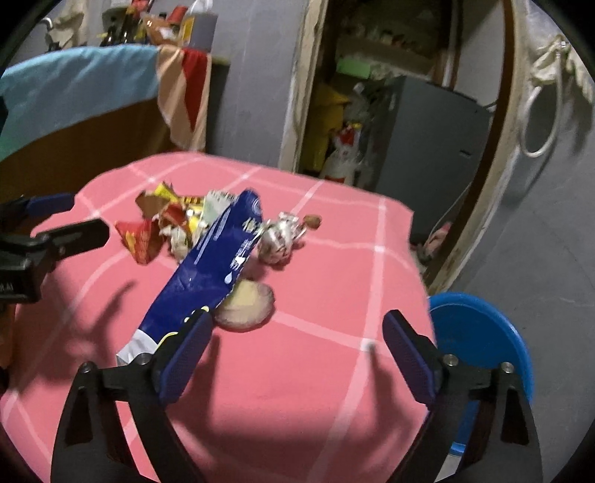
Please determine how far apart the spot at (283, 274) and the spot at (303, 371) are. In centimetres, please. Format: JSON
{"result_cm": 8.3}

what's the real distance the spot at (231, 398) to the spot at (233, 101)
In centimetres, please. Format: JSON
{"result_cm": 74.7}

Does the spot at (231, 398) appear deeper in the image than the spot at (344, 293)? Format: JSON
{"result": false}

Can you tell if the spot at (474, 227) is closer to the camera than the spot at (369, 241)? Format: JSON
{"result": false}

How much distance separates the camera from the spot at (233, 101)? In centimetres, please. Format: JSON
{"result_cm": 59.3}

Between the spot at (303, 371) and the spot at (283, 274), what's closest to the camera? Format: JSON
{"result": "spot at (303, 371)"}

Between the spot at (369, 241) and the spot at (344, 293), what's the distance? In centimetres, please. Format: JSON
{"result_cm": 7.6}

